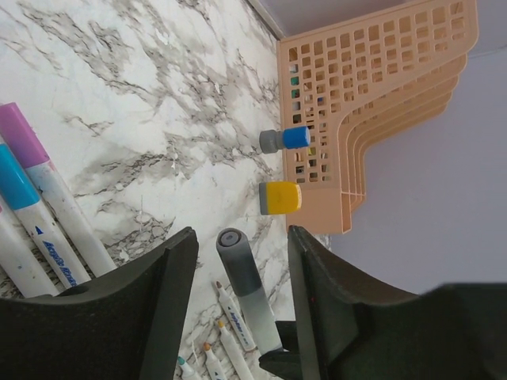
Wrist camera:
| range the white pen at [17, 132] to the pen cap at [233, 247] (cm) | 12.1 |
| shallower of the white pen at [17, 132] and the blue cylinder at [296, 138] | white pen |
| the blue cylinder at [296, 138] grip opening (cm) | 3.4 |
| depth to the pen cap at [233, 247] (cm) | 11.9 |
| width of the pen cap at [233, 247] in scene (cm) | 1.2 |
